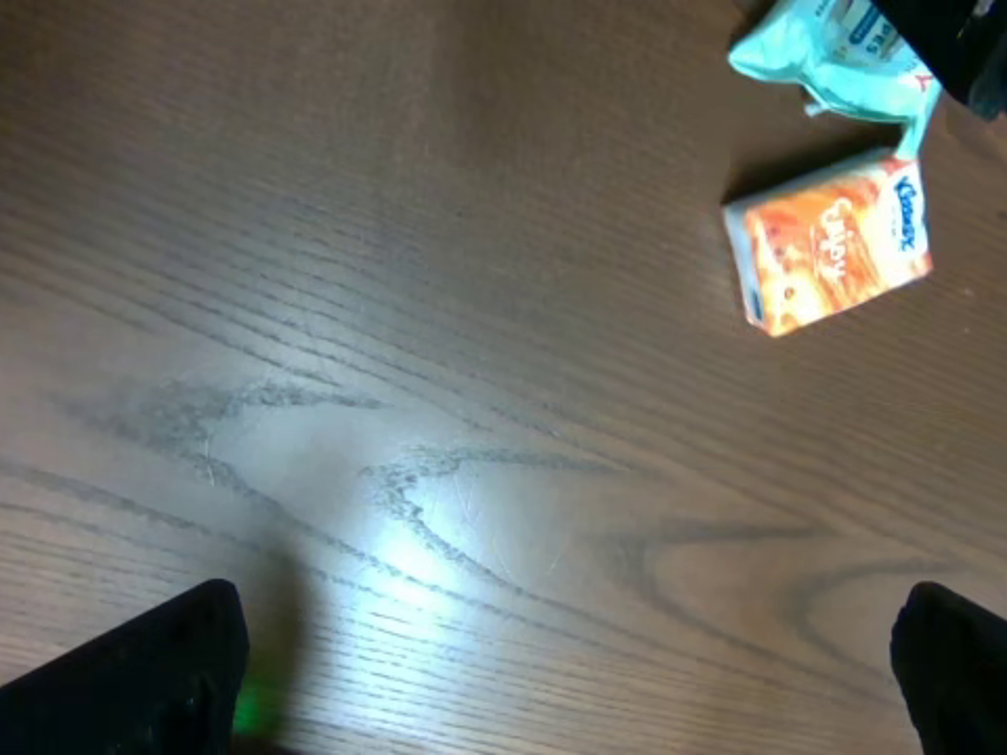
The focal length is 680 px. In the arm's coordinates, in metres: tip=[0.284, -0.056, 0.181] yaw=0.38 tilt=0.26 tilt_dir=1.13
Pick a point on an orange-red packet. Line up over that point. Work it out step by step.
Orange-red packet: at (829, 244)
Spot straight below the gripper: (476, 331)
Error right in the image: about 0.132 m
Error up in the image: about 0.038 m
Image right, in the arm's axes = (cos(yaw), sin(yaw)) = (cos(0.38), sin(0.38)) = (0.929, 0.371)
Image up, in the arm's axes = (-sin(yaw), cos(yaw)) = (-0.371, 0.929)
Move = error right * image right + error up * image up = 0.132 * (0.929, 0.371) + 0.038 * (-0.371, 0.929) = (0.109, 0.084) m
Goal = tip + move = (0.284, -0.056) + (0.109, 0.084) = (0.393, 0.028) m
Distance to move = sqrt(0.109^2 + 0.084^2) = 0.138 m
Lined up already (within 0.02 m)? 0.138 >= 0.02, so no
